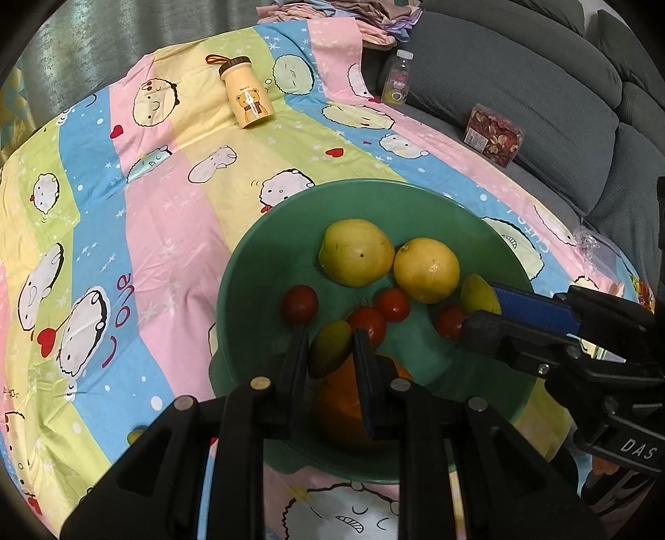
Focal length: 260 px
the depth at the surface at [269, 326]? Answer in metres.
0.185 metres
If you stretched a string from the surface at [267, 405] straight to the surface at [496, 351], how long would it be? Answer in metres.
0.086 metres
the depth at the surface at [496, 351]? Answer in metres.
0.082 metres
